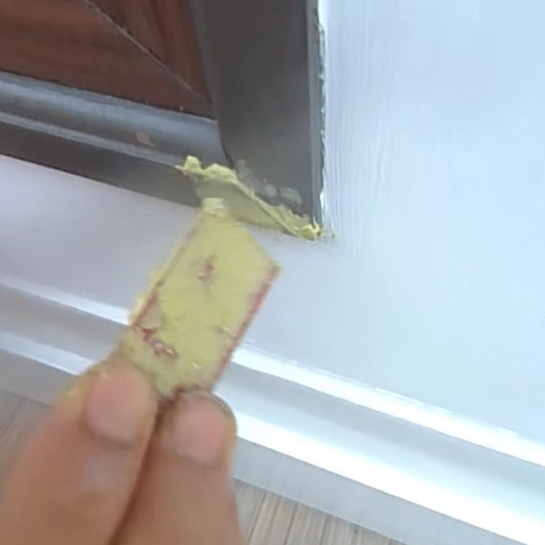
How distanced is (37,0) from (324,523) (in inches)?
17.72

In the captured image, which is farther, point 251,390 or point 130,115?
point 251,390

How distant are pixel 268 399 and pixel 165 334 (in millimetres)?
233

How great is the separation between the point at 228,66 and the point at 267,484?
44.2 centimetres

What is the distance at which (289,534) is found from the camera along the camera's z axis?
0.468 m

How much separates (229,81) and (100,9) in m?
0.030

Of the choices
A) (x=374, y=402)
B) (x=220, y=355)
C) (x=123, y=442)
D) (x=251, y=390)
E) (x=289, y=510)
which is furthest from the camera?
(x=289, y=510)

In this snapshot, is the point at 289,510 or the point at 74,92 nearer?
the point at 74,92

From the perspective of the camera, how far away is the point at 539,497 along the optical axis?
29.8 centimetres

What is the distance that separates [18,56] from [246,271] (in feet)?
0.246

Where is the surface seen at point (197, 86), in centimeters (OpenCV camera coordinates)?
(-1.6, -4.0, 11.5)

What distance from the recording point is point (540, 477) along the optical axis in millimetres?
304

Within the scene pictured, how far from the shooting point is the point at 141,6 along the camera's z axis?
3.92 inches

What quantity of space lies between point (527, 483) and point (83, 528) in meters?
0.283

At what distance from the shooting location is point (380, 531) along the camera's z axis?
0.460 m

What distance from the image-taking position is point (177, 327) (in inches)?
4.37

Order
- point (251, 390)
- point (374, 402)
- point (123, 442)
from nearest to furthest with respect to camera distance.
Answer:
point (123, 442)
point (374, 402)
point (251, 390)

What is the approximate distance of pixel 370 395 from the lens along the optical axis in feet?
0.755

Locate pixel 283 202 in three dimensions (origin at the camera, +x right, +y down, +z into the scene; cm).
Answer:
(0.2, -1.6, 12.2)

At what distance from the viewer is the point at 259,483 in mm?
486

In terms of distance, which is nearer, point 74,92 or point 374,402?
point 74,92

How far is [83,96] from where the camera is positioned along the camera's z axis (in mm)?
131

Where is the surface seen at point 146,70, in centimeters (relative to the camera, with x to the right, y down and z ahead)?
(-2.7, -4.4, 11.6)
